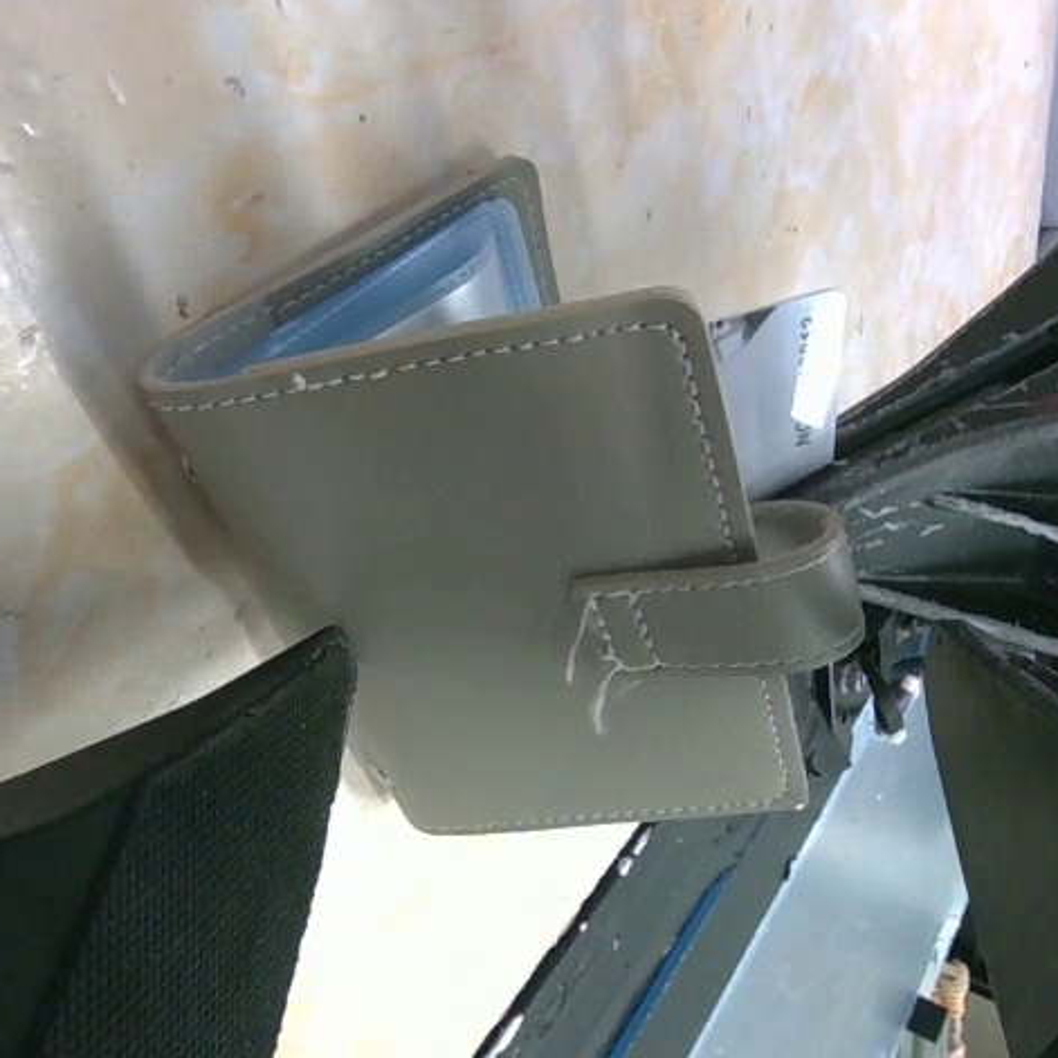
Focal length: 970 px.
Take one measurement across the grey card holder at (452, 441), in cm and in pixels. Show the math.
True size ≈ 11.1 cm
Edge pixels: (362, 236), (701, 813)
Size in pixels = √((701 − 362)² + (813 − 236)²) = 669 px
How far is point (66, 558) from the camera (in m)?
0.129
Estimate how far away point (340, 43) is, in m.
0.148
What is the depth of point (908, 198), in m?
0.378
